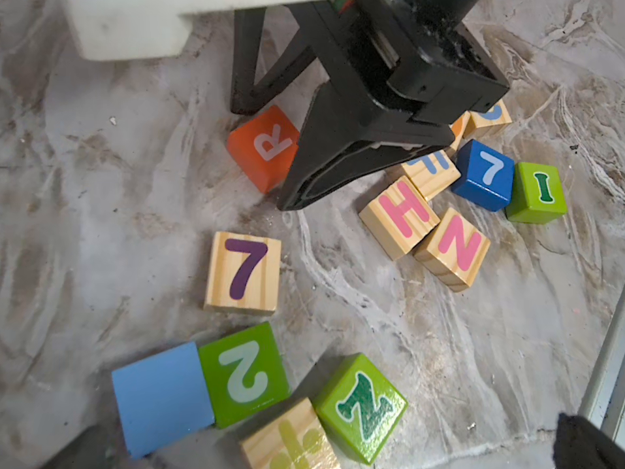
1. Is the width of the glared wood block near [362, 405] above 1.3 cm? Answer in JSON.
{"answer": true}
